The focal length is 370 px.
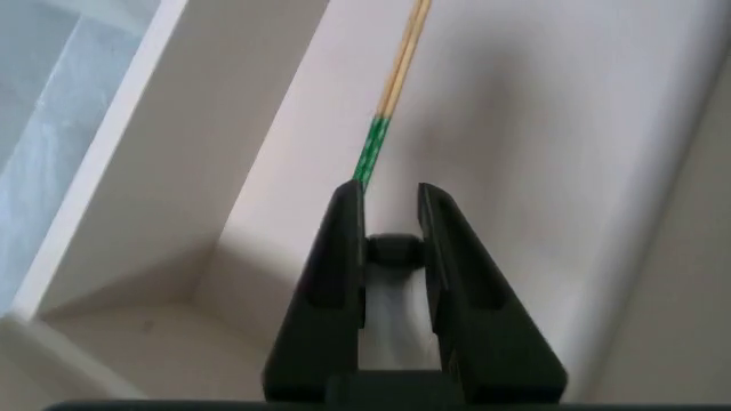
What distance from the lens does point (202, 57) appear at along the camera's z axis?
0.248 meters

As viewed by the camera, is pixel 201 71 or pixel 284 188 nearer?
pixel 201 71

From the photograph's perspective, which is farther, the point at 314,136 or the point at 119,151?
the point at 314,136

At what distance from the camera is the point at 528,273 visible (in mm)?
301

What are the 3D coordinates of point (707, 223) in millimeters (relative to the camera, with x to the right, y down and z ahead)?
(202, 10, 218)

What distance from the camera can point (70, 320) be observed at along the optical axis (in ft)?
0.764

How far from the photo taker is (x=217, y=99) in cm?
27.9

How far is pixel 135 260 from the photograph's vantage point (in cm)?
27.0

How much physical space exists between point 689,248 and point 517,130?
0.473 feet

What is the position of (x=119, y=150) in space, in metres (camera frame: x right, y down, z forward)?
(-0.144, -0.033, 0.218)

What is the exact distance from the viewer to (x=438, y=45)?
33.6 centimetres

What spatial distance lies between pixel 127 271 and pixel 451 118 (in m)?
0.284

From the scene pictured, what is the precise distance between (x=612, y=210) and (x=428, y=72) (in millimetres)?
191

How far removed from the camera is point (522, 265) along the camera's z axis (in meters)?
0.302

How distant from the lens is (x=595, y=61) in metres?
0.295

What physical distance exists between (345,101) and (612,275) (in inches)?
10.47

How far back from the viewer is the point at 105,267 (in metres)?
0.247

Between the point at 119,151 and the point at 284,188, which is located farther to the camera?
the point at 284,188

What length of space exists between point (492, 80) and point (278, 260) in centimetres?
25.0

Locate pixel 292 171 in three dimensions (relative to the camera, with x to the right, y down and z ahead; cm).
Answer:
(-6.7, -3.2, 35.0)

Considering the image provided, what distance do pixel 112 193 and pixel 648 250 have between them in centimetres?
36.6
